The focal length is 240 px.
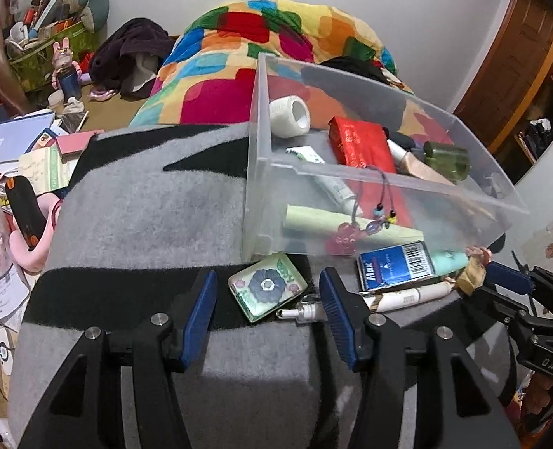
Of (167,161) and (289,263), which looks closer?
(289,263)

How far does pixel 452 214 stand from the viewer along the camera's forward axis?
11.9 centimetres

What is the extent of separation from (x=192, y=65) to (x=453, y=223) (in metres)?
0.605

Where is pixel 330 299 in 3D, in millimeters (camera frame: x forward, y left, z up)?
(97, -23, -32)

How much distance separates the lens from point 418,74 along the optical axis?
152.8cm

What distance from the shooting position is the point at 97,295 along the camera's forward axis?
0.332 feet

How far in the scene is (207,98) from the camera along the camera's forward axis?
0.334 metres

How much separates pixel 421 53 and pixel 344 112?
2.048 metres

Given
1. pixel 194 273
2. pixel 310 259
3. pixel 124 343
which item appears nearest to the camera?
pixel 124 343

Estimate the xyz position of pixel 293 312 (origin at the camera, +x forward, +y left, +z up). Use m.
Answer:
(0.118, -0.009, -0.046)

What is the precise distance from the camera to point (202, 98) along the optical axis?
33.2cm

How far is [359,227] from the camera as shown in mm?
123

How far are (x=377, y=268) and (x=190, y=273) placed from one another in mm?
113

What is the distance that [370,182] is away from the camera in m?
0.091

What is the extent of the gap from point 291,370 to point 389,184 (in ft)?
0.329

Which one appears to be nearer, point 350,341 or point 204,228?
point 350,341

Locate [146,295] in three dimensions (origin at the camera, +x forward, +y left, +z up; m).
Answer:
(0.111, 0.070, -0.039)

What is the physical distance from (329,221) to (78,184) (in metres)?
0.202

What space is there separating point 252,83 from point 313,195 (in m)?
0.381

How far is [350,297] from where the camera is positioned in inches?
3.57

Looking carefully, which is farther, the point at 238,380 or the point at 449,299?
the point at 449,299

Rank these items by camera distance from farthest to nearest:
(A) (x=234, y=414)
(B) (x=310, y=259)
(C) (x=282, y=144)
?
(C) (x=282, y=144) → (B) (x=310, y=259) → (A) (x=234, y=414)

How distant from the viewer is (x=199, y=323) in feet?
0.273
